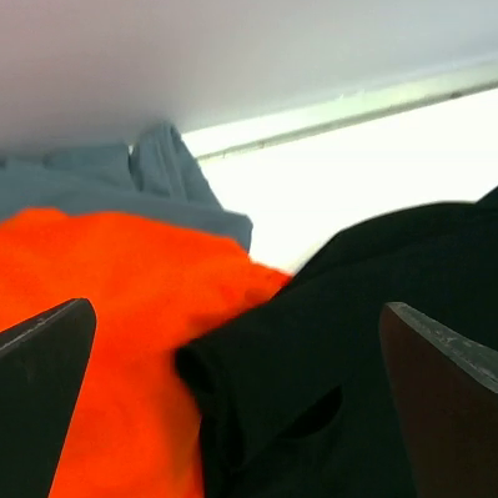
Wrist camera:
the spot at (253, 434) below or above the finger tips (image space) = Below
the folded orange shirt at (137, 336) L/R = Left
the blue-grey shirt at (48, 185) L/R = Left
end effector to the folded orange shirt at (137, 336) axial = 2 inches
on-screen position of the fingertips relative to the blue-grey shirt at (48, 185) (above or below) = Below
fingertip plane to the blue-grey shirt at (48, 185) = 6 inches
